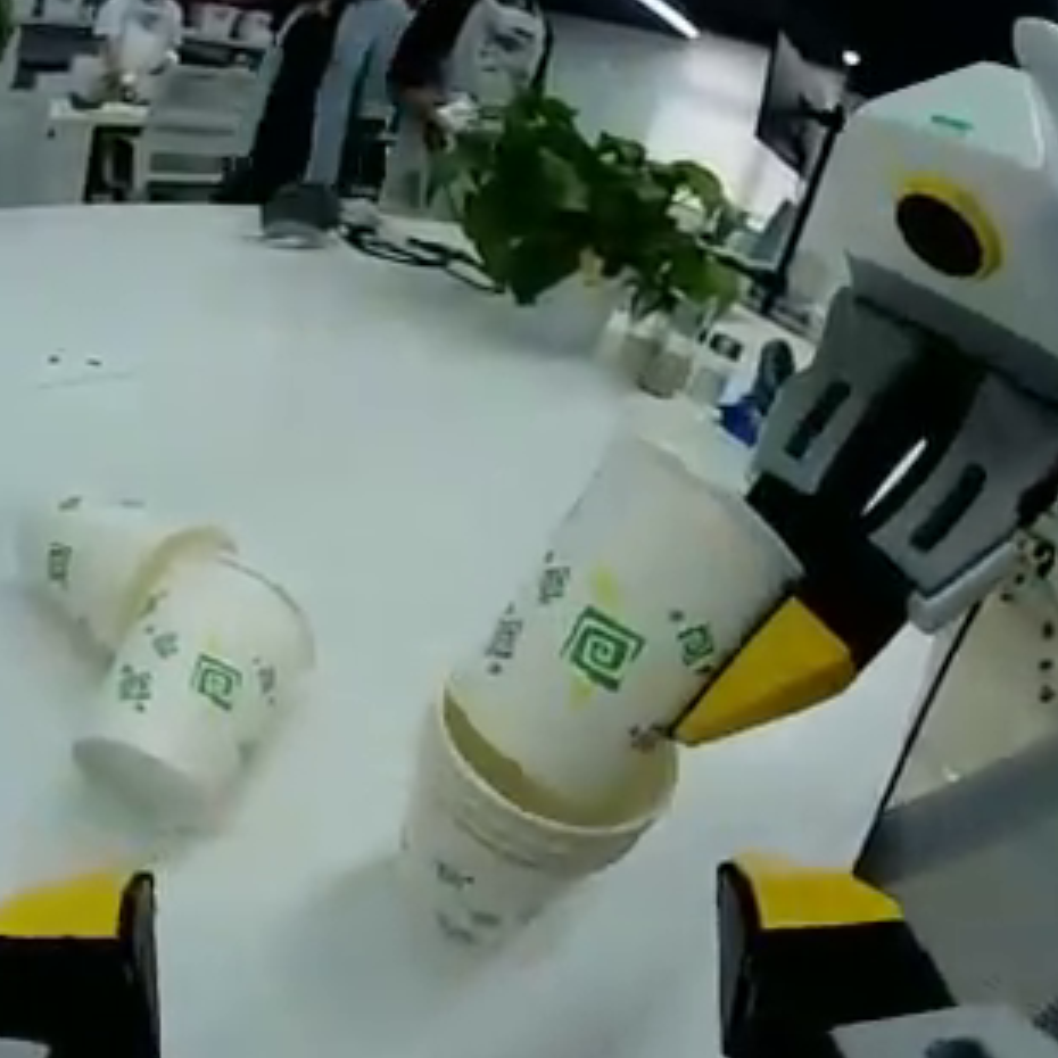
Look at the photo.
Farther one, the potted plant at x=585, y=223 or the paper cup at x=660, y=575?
The potted plant.
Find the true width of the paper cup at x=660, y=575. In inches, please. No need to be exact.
Around 2 in.
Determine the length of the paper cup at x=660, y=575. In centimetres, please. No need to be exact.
Around 9 cm.
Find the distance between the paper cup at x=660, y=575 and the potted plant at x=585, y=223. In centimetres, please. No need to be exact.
Around 69 cm.
